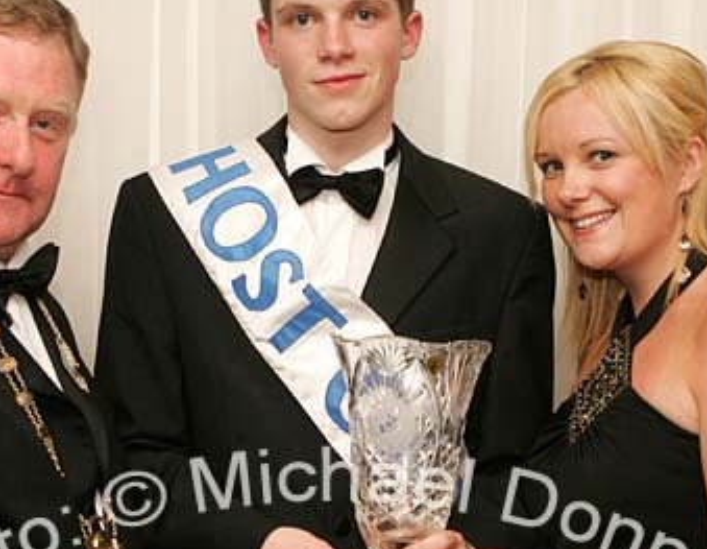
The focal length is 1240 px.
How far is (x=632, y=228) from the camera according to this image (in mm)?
1776

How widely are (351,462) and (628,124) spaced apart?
61 centimetres

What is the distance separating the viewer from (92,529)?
157cm

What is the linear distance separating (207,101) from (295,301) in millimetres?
642

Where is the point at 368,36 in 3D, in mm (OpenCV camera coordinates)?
(22, -360, 1896)

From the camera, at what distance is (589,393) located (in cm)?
183

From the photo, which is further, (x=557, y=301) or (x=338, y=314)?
(x=557, y=301)

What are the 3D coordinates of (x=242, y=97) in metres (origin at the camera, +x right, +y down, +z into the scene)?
(-0.21, -0.34, 2.38)

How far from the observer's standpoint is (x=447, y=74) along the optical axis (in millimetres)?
2370

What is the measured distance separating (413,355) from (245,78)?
1067 mm

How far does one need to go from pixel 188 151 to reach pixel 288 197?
476 millimetres

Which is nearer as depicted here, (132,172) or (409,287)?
(409,287)

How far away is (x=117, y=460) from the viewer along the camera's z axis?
1.72 m

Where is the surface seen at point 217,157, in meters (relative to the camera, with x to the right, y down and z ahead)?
(-0.22, -0.19, 2.04)

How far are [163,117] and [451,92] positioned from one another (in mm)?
550

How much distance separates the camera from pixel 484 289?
1873 millimetres

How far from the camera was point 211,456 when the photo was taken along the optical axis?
183 centimetres

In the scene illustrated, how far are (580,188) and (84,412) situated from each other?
0.76m

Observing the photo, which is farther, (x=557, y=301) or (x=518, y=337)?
(x=557, y=301)

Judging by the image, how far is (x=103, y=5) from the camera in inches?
92.1

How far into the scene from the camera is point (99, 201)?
7.77ft
